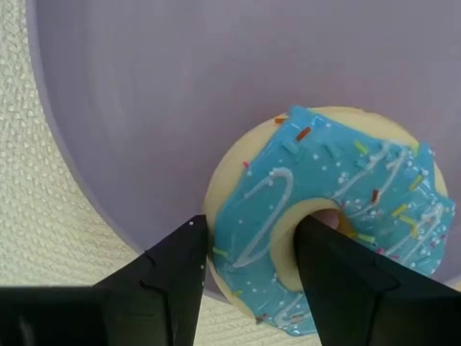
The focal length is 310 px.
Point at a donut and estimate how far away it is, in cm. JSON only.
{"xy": [328, 158], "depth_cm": 8.4}
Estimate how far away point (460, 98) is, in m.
0.120
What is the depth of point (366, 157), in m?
0.085
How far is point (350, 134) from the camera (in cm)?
8.5
